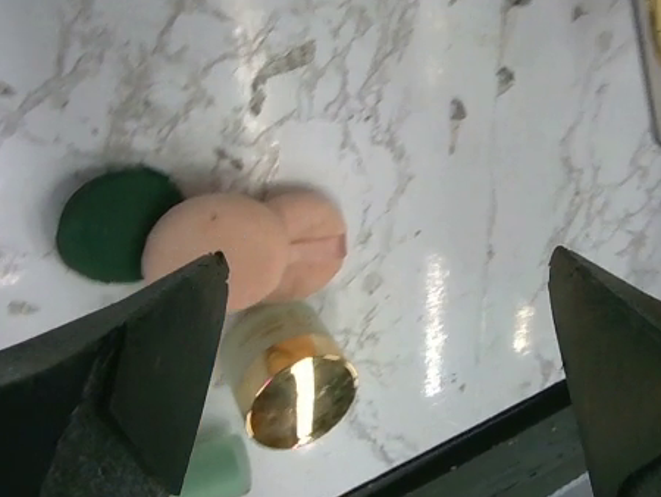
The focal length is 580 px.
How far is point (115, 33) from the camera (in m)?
0.209
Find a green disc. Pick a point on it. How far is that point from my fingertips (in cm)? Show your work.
Where the fingertips would meet: pixel (387, 265), depth ≈ 14.9 cm
Green disc: pixel (109, 219), depth ≈ 22.4 cm
Ahead = object depth − fingertip depth = 22.4 − 14.9 = 7.5 cm
Right of the fingertips ≈ -10.9 cm
Down from the fingertips ≈ -0.8 cm
Total distance = √(ahead² + right² + down²) = √(7.5² + (-10.9)² + (-0.8)²) = 13.3 cm
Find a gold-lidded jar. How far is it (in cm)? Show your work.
Position in the image: (291, 375)
Edges: (234, 392), (343, 353)
Apparent size = √((343 − 234)² + (392 − 353)²) = 116 px
Real size ≈ 5.3 cm
Distance from the camera = focal length × real size ÷ apparent size = 580 × 5.3 ÷ 116 = 26.5 cm
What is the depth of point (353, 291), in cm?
31.9
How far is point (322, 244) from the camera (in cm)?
27.8
